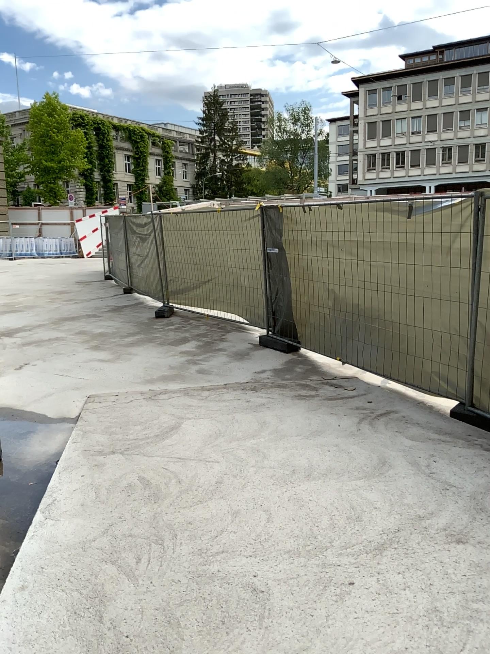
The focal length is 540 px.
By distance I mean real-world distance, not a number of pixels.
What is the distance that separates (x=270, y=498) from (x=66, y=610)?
133cm

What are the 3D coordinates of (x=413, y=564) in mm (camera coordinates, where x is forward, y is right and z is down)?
(2514, 774, 1106)

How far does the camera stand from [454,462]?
12.0ft

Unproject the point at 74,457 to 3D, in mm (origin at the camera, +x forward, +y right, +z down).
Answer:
(3955, -1251, 961)

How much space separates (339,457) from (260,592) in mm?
1628

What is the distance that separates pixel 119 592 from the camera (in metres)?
2.34

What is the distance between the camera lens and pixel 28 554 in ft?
8.73

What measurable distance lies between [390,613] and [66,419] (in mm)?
3424

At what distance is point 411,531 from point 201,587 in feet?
3.73

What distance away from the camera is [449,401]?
499 centimetres

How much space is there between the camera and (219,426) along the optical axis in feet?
14.9

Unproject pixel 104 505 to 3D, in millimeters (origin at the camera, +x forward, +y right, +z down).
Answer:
(3176, -826, 1055)

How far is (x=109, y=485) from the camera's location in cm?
345

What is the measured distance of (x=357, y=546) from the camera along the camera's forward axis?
8.75ft

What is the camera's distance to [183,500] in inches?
126

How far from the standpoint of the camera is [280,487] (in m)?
3.35
